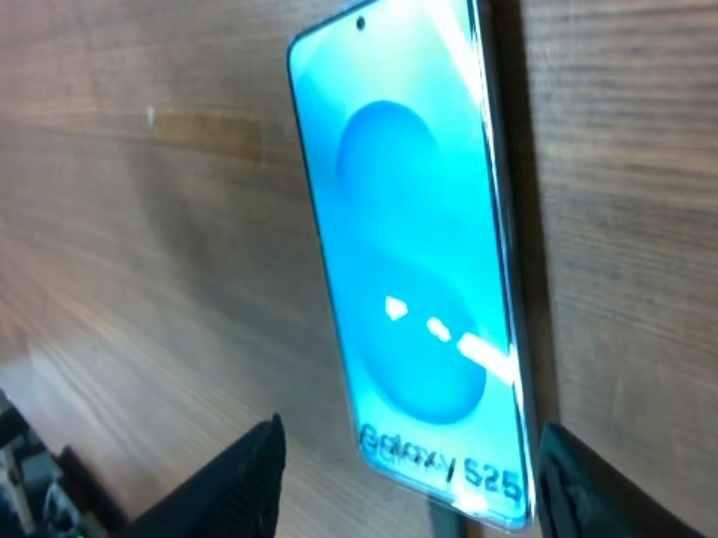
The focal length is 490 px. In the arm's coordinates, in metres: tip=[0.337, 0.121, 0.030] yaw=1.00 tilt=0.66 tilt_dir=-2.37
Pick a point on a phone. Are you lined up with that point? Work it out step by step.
Phone: pixel (391, 82)
Spot straight below the gripper: (501, 371)
Error right in the picture ≈ -0.035 m
Error up in the picture ≈ 0.071 m
Picture right, in the arm's axes = (cos(yaw), sin(yaw)) = (cos(1.00), sin(1.00)) = (0.540, 0.841)
Picture up, in the arm's axes = (-sin(yaw), cos(yaw)) = (-0.841, 0.540)
Move = error right × picture right + error up × picture up = -0.035 × (0.540, 0.841) + 0.071 × (-0.841, 0.540) = (-0.079, 0.009) m
New position = tip + move = (0.337, 0.121) + (-0.079, 0.009) = (0.258, 0.130) m
Distance to move = √((-0.079)² + 0.009²) = 0.080 m
Lined up (within 0.02 m)? 0.080 ≥ 0.02, so no
